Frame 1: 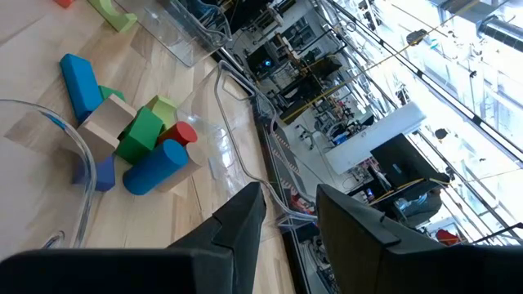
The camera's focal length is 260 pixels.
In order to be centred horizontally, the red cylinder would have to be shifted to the right.
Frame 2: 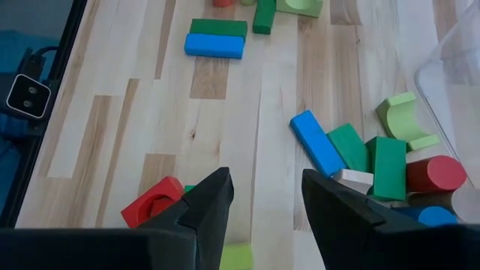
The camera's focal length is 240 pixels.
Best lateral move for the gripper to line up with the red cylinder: right.
